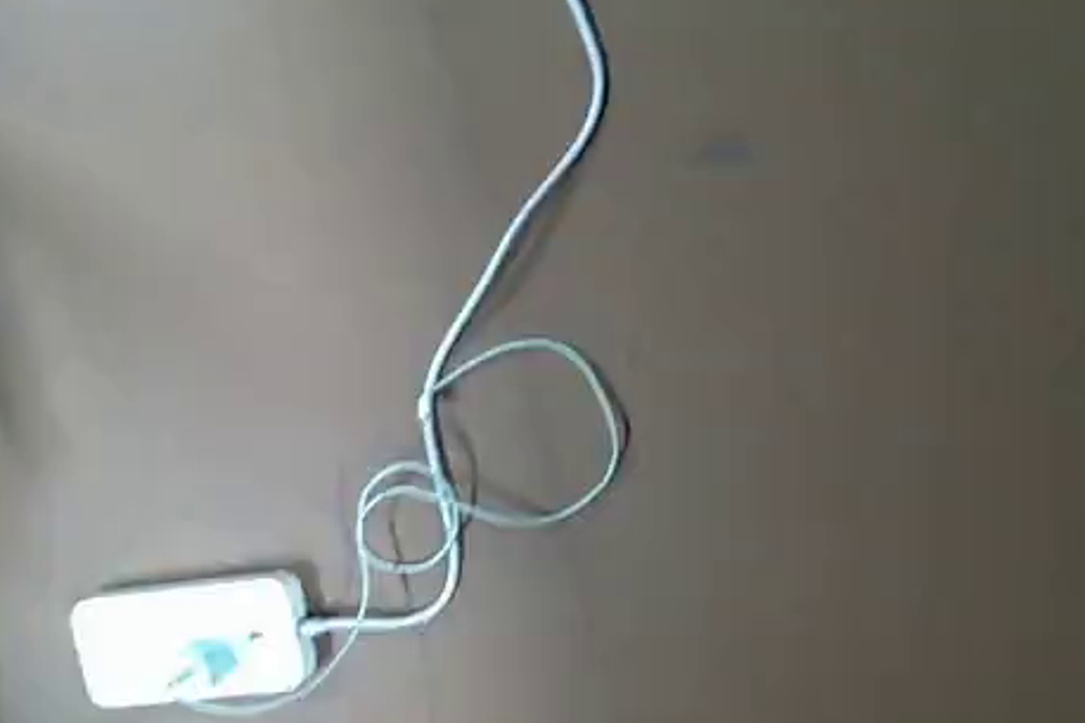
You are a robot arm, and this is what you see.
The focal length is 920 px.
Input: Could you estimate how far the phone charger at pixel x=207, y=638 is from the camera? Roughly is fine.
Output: About 70 cm.
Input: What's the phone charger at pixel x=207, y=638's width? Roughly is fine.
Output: Close to 10 cm.
